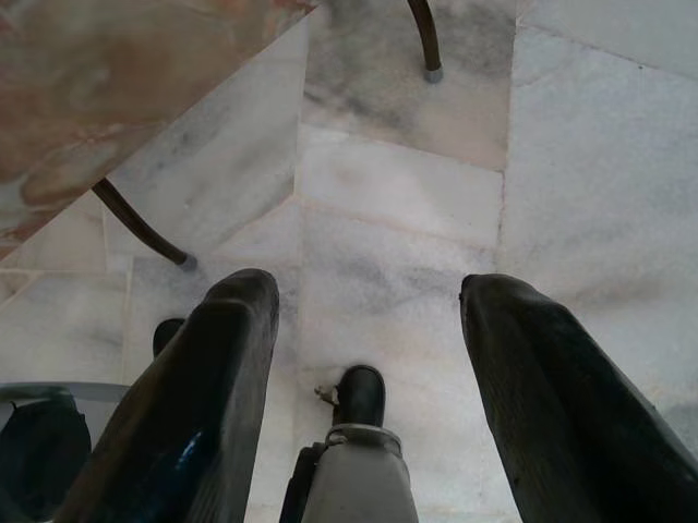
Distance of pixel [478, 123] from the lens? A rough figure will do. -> 26 inches.
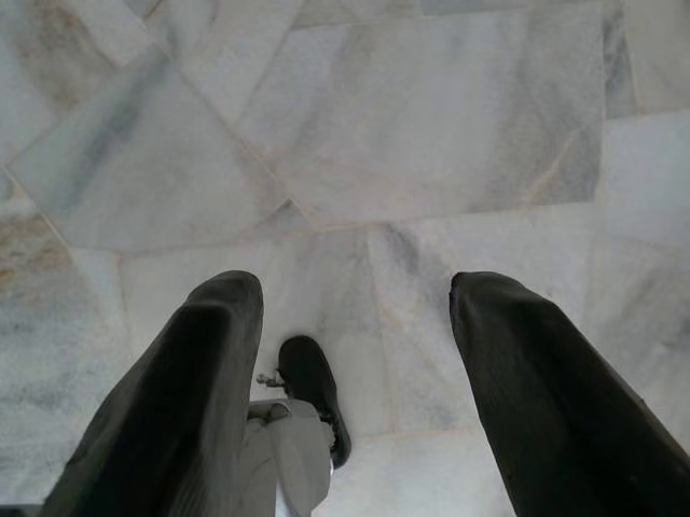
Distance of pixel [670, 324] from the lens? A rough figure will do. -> 26 inches.
